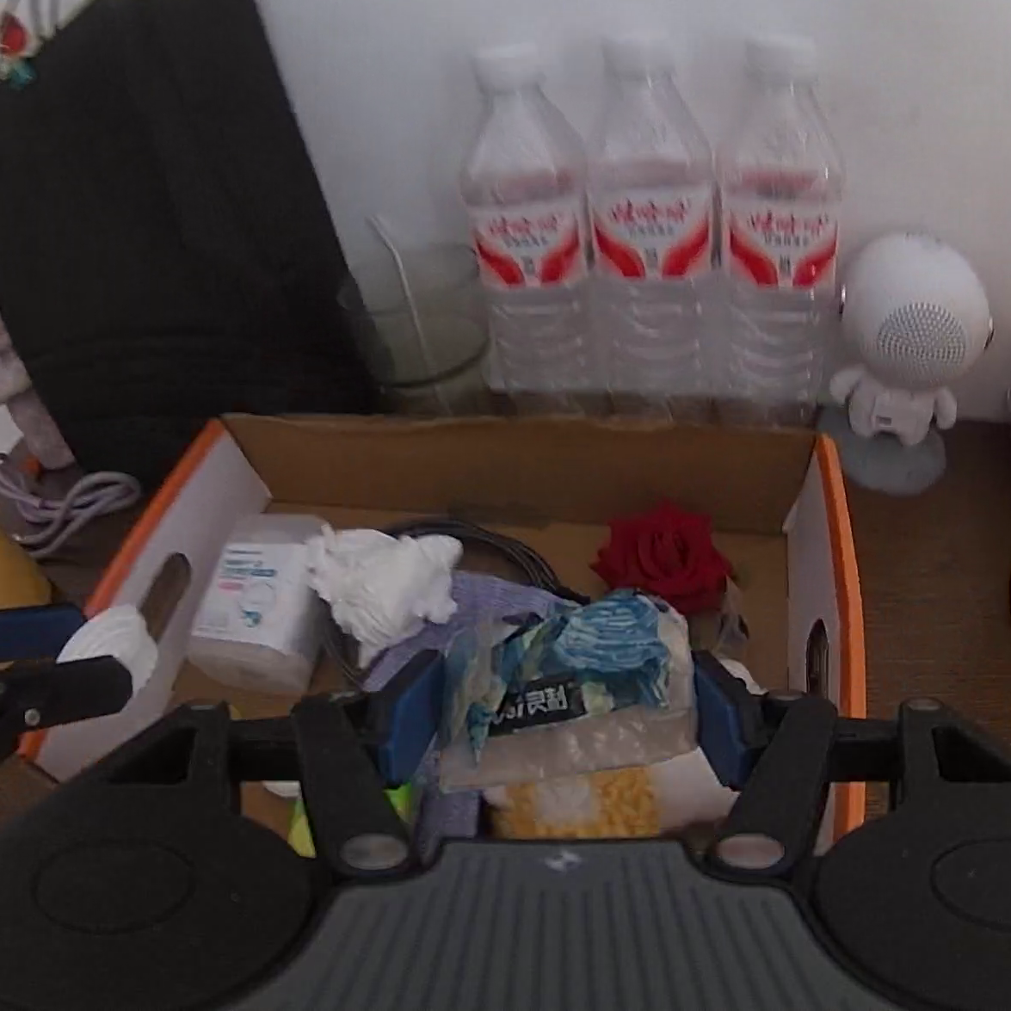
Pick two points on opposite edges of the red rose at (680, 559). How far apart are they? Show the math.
Real size ≈ 5.8 cm
Edge pixels: (610, 534), (727, 577)
Size in the image = √((727 − 610)² + (577 − 534)²) = 125 px
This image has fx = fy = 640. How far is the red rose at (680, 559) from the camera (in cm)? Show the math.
Distance from the camera = focal length × real size ÷ size in the image = 640 × 5.8 ÷ 125 = 29.7 cm
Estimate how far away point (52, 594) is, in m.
0.358
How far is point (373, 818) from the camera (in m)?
0.062
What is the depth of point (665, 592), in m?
0.271
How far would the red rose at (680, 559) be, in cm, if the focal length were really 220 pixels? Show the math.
Distance from the camera = focal length × real size ÷ size in the image = 220 × 5.8 ÷ 125 = 10.2 cm
